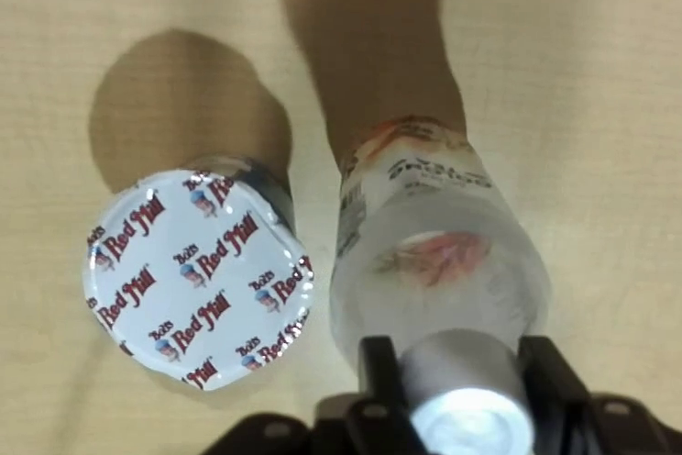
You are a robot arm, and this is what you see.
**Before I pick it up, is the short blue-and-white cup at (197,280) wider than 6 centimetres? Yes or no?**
Yes.

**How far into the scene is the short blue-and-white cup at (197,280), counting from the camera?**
It's about 28.5 centimetres away.

